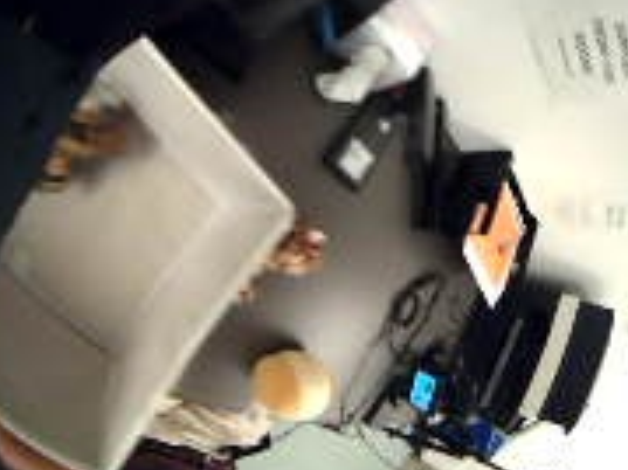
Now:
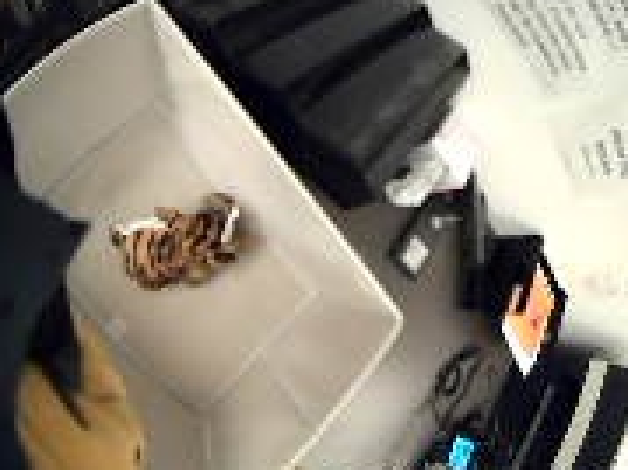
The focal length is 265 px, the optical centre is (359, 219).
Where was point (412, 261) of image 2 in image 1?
[351, 168]
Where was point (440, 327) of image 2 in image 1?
[391, 248]
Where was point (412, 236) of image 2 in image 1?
[351, 139]
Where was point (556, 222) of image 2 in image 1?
[526, 128]
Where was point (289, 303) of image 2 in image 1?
[191, 219]
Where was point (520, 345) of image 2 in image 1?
[486, 273]
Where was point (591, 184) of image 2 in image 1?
[568, 84]
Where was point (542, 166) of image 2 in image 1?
[508, 60]
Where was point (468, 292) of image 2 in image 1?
[424, 210]
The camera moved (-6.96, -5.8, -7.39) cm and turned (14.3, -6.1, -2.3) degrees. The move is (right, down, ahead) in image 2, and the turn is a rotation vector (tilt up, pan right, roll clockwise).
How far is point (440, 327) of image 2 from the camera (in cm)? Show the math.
Same point in image 1: (391, 248)
Lens distortion: too large to triangulate
Depth by eye ≈ 59.4 cm
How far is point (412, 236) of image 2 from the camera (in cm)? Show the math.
Same point in image 1: (351, 139)
Lens distortion: small
With the camera's turn undone = (351, 139) rotated by (-14.3, 6.1, 2.3) degrees = (381, 208)
Parallax in x = 381 − 412 = -31 px
Pixels from centre = 381 − 359 = 22 px
Depth = (focal length × move right − pixels from centre × move ahead) / parallax = (265 × (-6.96) − 22 × (-7.39)) / (-31) = (-1844.4 − (-162.58)) / (-31) = -1681.82 / (-31) = 54.3 cm
